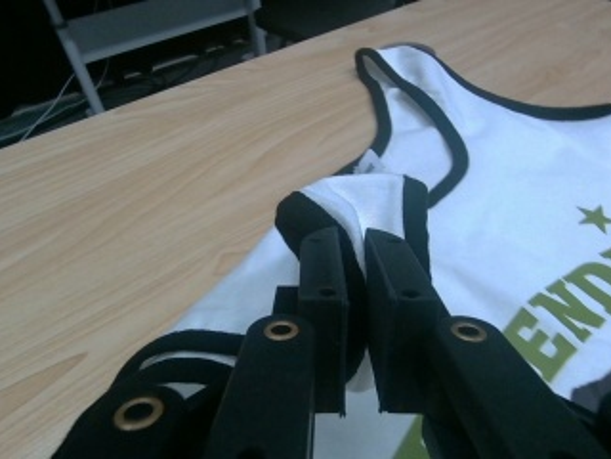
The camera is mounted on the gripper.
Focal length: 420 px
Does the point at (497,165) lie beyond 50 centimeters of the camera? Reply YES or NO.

NO

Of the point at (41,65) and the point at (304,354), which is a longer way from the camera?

point at (41,65)

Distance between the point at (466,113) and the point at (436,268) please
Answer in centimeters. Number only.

14

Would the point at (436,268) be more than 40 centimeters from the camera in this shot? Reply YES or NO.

NO

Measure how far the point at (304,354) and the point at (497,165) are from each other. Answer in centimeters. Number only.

22

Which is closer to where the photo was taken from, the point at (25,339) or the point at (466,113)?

point at (25,339)

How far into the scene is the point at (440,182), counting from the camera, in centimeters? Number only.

23

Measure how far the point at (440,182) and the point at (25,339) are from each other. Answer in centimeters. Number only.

22

